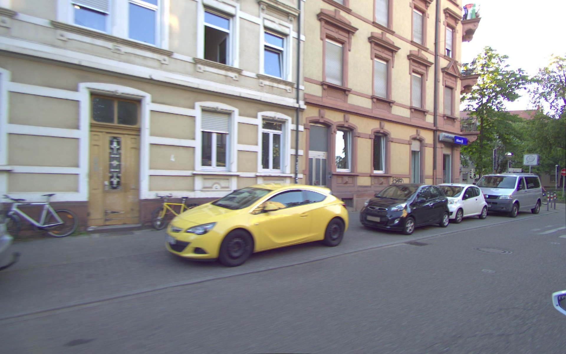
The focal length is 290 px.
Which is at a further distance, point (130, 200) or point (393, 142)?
point (393, 142)

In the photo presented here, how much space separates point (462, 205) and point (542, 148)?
27.8 m

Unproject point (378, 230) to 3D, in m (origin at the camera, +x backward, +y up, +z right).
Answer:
(-8.57, -1.46, 2.76)

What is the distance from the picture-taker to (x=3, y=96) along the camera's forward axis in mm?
6856

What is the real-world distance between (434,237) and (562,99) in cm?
2473

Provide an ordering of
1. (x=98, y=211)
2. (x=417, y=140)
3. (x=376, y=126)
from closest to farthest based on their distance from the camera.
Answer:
(x=98, y=211)
(x=376, y=126)
(x=417, y=140)

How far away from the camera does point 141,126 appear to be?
8.60 meters

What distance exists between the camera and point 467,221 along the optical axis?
35.8ft

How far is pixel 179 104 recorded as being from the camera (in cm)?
923

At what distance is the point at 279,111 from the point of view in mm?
11443

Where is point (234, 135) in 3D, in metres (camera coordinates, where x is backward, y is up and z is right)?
(-10.29, 1.49, -1.81)

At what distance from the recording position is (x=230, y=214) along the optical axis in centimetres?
538

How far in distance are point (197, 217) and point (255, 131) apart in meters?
6.03

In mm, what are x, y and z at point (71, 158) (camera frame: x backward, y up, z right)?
(-7664, 525, -5634)

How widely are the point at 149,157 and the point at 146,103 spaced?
1525 mm

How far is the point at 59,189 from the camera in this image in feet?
24.6

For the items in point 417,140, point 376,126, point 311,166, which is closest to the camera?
point 311,166

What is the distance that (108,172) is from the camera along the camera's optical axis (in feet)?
27.8

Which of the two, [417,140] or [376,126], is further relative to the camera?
[417,140]

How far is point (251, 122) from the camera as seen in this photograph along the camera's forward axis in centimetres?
1071

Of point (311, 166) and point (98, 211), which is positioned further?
point (311, 166)

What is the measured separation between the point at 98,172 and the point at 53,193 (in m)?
1.16

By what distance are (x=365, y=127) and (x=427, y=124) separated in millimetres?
5487
